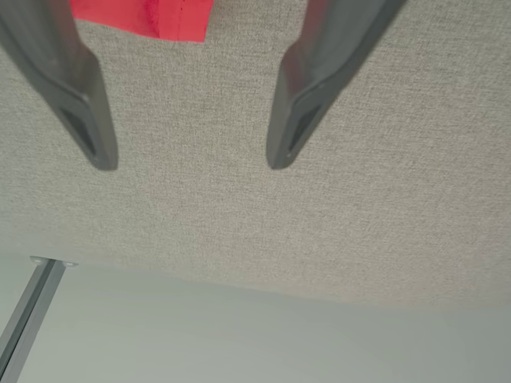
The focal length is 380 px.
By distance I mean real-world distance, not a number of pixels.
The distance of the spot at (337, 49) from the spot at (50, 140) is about 24.2 cm.
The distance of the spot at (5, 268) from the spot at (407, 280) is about 71.3 cm.
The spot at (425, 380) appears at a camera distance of 64.2 cm.
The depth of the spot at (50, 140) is 25.5 cm.
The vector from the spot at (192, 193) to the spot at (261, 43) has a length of 13.0 cm.
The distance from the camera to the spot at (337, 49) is 7.4 cm.
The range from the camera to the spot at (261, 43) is 20.6 cm.
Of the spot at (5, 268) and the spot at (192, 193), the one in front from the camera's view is the spot at (192, 193).
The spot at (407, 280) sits 39.9 cm from the camera.
